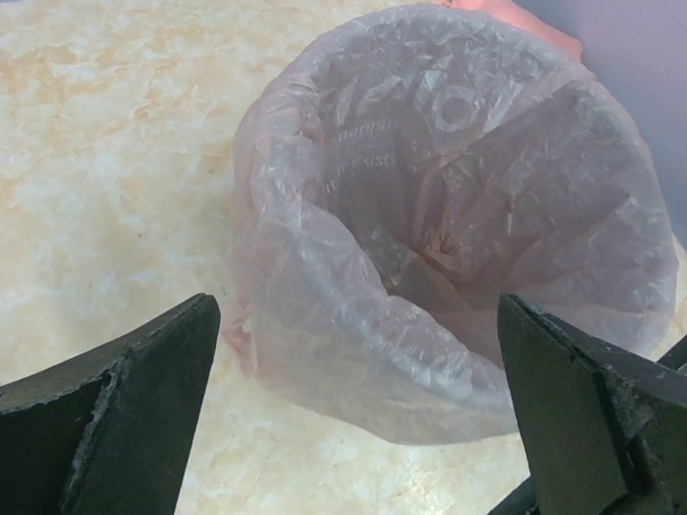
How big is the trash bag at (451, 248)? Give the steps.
Actual size ≈ 26.1 cm
Edge pixels: (443, 442), (463, 10)
Size in the image = sqrt((463 - 443)^2 + (442 - 10)^2) = 432 px
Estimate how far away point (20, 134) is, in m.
0.47
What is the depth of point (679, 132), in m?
0.71
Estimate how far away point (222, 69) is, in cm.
57.1
